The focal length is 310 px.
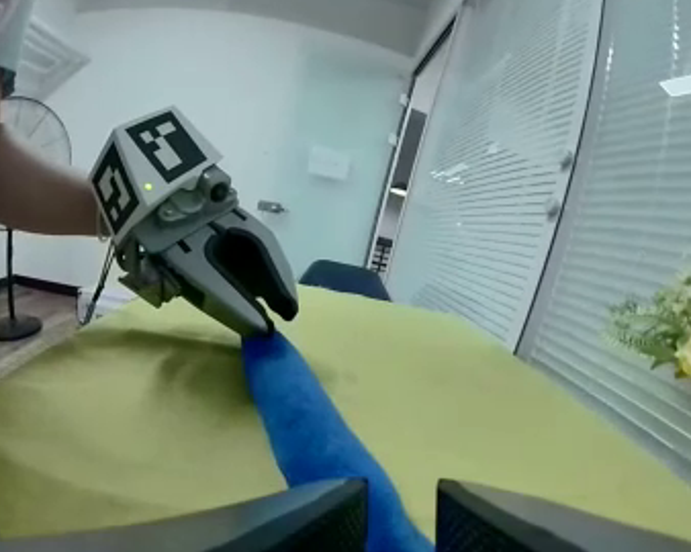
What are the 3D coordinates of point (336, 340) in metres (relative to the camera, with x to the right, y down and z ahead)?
(-0.013, 0.082, 0.392)

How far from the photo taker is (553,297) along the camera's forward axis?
0.46 meters

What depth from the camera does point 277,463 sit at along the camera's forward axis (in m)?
0.16

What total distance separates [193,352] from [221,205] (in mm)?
137

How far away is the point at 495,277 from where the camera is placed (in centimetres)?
64.6

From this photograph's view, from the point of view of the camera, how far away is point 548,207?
1.658 feet

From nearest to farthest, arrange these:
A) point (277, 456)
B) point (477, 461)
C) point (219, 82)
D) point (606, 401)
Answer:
point (277, 456)
point (477, 461)
point (606, 401)
point (219, 82)

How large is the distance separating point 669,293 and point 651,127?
281 millimetres

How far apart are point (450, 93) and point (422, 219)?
24.95 inches

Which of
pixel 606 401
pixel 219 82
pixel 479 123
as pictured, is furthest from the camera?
pixel 219 82

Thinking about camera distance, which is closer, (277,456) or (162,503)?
(162,503)

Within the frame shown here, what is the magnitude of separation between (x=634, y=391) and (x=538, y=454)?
7.95 inches

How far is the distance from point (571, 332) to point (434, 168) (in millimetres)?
1033

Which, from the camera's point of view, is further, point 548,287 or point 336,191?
point 336,191

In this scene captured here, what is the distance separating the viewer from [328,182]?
236.2cm

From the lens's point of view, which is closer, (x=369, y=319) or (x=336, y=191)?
(x=369, y=319)

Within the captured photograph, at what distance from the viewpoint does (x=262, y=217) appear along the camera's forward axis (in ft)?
7.79

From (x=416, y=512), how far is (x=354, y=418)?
95 mm

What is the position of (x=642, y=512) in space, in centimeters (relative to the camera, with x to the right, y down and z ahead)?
(21.9, 17.1, 12.4)

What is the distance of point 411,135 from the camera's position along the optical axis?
2.35m

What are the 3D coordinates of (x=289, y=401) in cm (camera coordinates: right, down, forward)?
(-3.7, 7.8, 18.5)

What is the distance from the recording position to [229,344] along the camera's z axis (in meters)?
0.32

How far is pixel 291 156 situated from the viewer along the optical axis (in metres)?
2.32
